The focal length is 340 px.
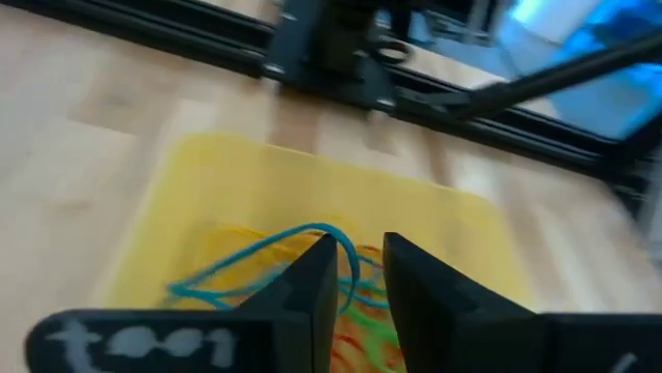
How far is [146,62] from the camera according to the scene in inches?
11.38

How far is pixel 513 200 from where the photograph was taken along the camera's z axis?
33.3 cm

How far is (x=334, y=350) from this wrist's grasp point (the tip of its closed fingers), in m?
0.103

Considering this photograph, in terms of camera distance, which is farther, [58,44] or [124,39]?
[124,39]

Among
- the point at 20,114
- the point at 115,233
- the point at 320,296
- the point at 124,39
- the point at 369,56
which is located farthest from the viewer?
the point at 369,56

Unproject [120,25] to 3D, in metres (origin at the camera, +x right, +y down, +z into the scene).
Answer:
(-0.188, -0.145, 0.293)

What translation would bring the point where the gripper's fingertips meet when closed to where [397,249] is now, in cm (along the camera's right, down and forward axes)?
(0.7, -0.3, -1.8)

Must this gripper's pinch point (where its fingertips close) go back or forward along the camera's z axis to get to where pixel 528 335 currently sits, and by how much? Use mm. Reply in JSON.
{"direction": "back", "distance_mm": 69}

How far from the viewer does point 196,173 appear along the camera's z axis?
232mm

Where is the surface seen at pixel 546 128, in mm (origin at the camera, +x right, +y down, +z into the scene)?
(268, -76, 418)

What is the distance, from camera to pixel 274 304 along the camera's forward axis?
0.206ft

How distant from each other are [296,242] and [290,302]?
15.5 centimetres

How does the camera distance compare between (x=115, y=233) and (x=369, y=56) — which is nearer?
(x=115, y=233)

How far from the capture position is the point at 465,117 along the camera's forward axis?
1.161ft

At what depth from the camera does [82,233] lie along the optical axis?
0.604 feet

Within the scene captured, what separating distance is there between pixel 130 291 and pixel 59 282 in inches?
1.30

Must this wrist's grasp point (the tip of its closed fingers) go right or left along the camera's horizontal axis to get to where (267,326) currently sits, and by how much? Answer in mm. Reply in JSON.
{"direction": "left", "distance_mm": 17}

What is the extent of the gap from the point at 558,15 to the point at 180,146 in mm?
3912

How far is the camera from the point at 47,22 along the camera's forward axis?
0.281 m

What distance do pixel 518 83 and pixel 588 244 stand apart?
0.172 metres

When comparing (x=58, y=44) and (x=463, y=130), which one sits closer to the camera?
(x=58, y=44)

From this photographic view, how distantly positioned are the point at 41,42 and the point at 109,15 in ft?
0.187

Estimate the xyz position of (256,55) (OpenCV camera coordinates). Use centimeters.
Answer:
(-7.4, -12.8, 31.9)

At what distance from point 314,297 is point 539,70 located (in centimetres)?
35.7

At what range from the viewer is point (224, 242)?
205 mm

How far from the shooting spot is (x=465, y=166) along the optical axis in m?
0.343

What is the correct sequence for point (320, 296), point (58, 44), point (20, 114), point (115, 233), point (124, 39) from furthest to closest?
point (124, 39)
point (58, 44)
point (20, 114)
point (115, 233)
point (320, 296)
